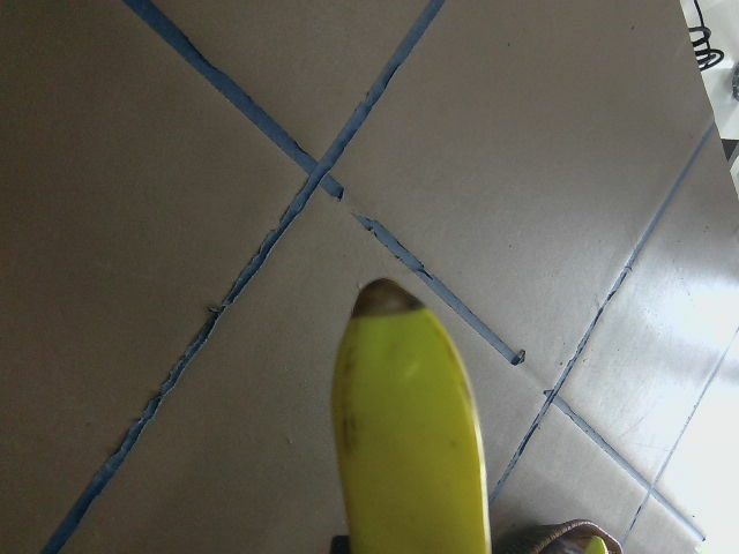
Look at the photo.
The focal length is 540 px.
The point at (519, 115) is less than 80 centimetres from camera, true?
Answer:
Yes
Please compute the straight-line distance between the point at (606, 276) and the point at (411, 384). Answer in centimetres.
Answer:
About 54.3 centimetres
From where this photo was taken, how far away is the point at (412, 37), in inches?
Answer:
About 14.6 inches
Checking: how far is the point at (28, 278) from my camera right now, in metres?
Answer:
About 0.272 metres
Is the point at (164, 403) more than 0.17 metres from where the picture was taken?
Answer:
Yes
